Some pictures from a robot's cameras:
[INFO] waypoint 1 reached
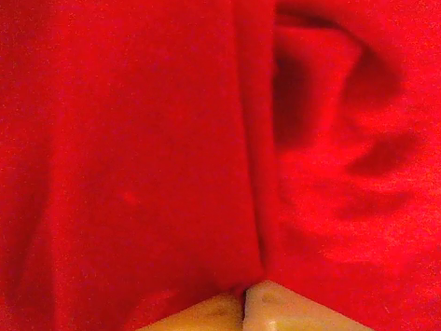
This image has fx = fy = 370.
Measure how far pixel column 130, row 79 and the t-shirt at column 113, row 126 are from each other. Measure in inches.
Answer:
0.6
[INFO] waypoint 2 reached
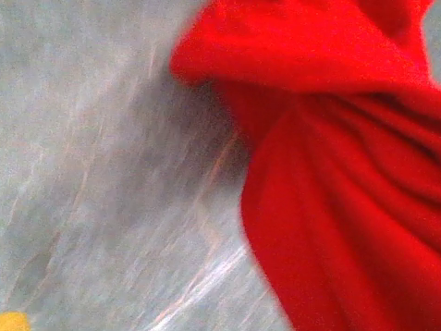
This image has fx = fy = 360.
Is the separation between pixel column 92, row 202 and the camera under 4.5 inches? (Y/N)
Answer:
N.
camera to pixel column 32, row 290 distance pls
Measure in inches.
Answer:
9.5
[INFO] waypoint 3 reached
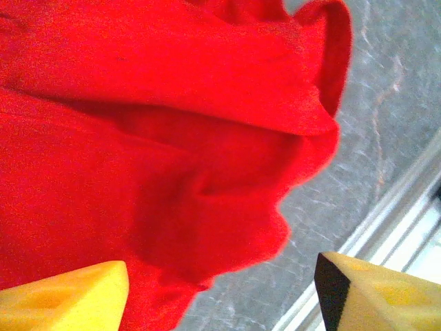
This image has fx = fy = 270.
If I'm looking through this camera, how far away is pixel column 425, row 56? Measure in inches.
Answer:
11.2
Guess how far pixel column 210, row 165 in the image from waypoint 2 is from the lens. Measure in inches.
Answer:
12.1
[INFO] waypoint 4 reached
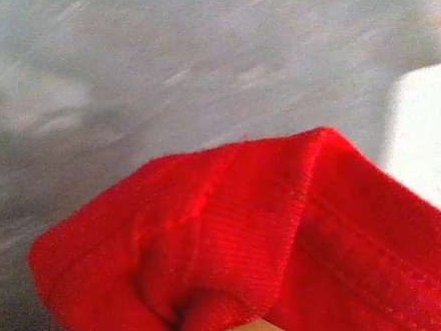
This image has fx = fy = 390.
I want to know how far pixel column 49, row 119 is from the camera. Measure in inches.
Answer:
4.7
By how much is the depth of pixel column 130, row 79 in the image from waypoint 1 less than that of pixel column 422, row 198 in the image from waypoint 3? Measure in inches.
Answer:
7.2
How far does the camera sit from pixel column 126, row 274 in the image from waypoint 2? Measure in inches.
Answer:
10.7
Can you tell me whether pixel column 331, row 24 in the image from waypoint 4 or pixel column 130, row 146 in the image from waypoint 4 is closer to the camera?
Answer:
pixel column 130, row 146 in the image from waypoint 4
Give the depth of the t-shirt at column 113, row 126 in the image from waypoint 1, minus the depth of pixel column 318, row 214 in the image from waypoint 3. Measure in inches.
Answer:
-5.4
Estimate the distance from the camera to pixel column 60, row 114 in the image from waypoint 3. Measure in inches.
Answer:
4.3
